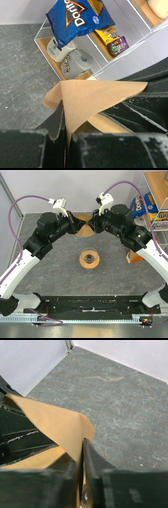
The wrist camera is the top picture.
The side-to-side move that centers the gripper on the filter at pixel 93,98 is 2.0 centimeters right.
